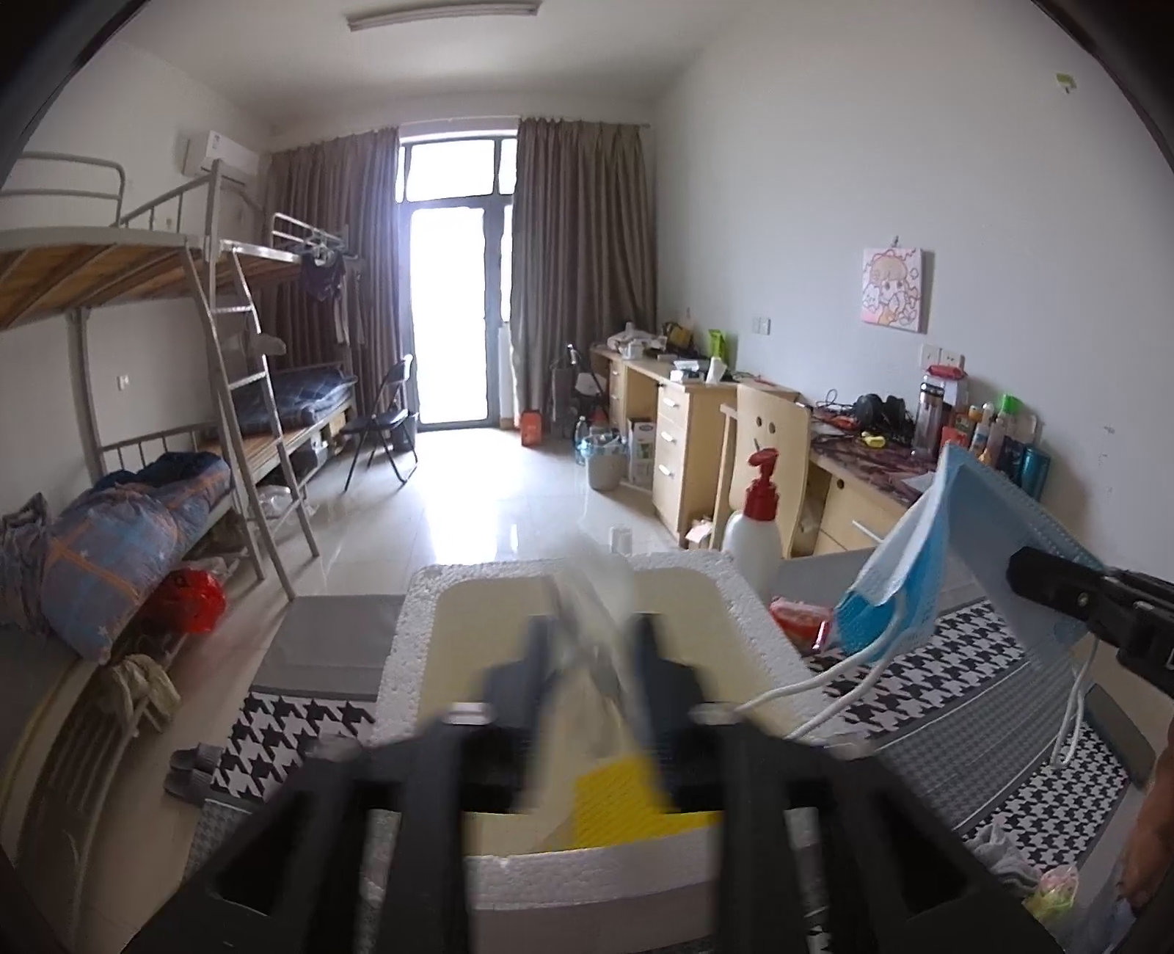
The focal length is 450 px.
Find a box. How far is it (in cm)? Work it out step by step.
Position in the image: (642, 432)
Opposite edges: (641, 419), (641, 486)
Apparent span = 486 - 419 = 67 px
True span ~ 39.0 cm
Distance = focal length * true span / apparent span = 450 * 39.0 / 67 = 261.9 cm
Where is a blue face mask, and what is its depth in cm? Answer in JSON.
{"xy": [972, 511], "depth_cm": 12.5}
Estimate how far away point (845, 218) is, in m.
1.297
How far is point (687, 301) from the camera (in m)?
2.871
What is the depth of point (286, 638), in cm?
37.9
